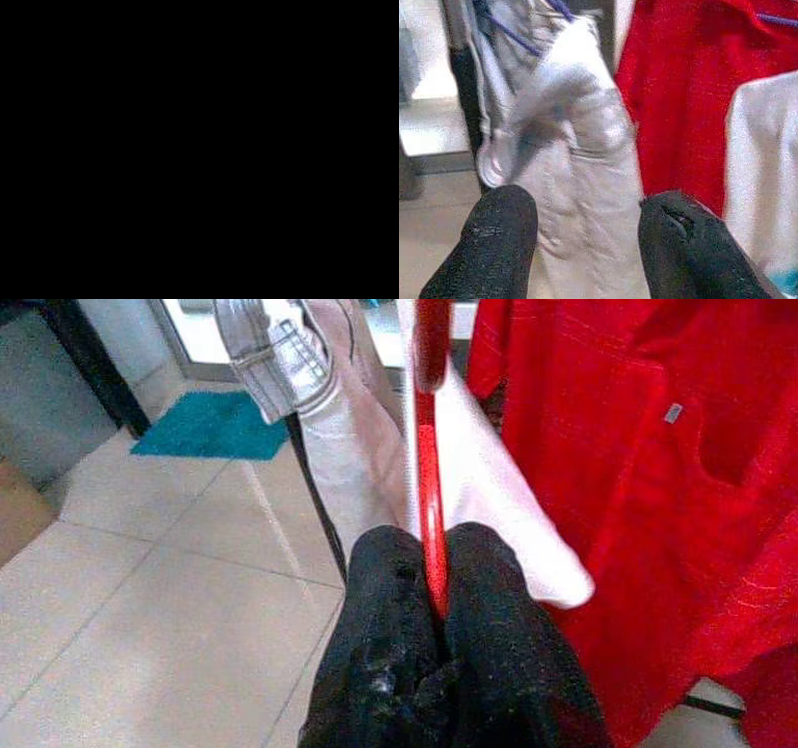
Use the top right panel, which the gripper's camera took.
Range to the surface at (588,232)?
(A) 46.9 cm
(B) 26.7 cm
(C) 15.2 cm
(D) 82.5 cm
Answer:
A
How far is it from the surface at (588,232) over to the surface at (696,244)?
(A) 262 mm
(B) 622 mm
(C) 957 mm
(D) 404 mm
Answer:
D
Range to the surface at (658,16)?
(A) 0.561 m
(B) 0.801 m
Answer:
A
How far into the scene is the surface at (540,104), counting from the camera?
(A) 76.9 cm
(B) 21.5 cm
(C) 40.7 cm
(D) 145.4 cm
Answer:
C
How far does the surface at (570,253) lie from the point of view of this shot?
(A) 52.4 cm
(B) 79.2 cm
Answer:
A
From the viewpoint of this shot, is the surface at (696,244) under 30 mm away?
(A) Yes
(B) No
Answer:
B
